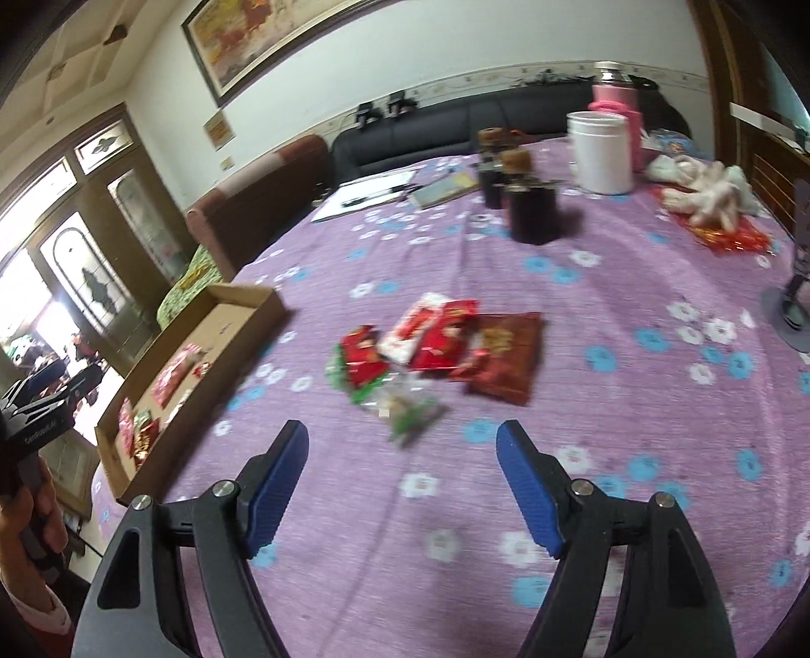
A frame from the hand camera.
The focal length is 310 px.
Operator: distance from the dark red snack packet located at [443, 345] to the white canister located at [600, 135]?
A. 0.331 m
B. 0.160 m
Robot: A. 0.331 m
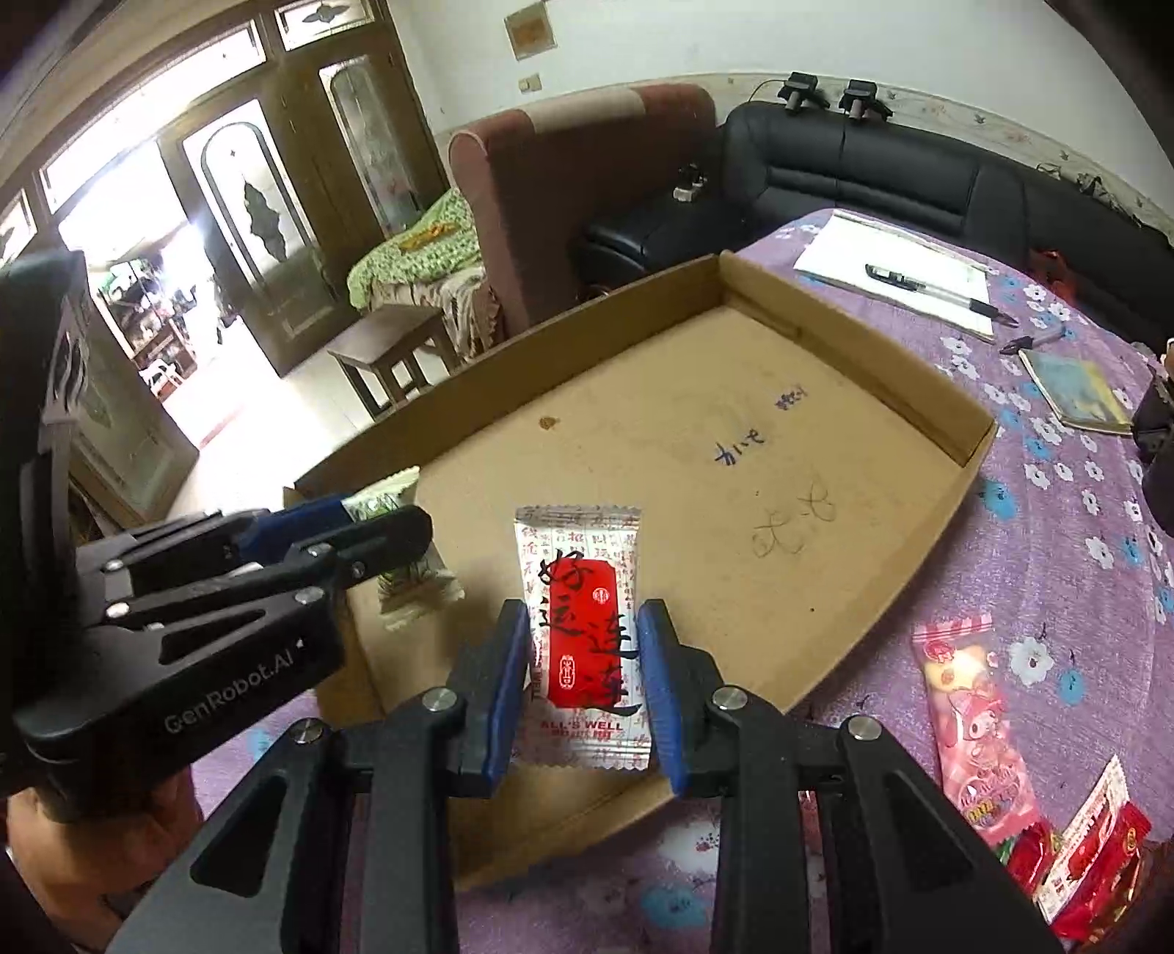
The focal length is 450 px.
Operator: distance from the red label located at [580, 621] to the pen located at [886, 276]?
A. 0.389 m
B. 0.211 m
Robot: A. 0.389 m
